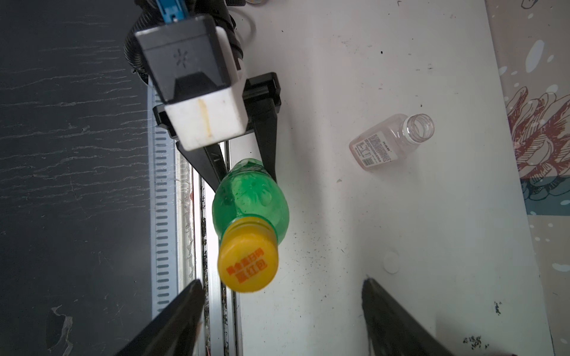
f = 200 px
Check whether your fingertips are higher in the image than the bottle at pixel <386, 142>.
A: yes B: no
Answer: B
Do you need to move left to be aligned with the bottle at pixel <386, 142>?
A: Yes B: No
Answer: B
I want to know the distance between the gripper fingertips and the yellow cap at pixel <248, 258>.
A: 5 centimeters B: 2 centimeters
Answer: B
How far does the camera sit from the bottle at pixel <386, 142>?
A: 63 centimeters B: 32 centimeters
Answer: B
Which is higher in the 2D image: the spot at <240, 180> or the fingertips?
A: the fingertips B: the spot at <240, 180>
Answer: B
